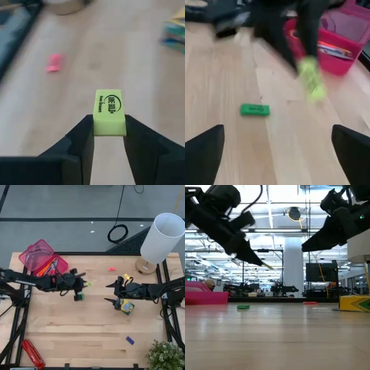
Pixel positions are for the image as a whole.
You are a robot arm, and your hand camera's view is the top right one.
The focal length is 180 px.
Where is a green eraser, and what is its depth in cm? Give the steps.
Location: (255, 109)
Endpoints: (240, 109), (269, 109)
Size in the image = 269 - 240 = 29 px
True size ≈ 4.9 cm
Depth = focal length × true size / size in the image = 180 × 4.9 / 29 = 30.4 cm
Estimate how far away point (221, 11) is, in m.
0.17
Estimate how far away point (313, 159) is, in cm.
25.6
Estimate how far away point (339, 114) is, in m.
0.33
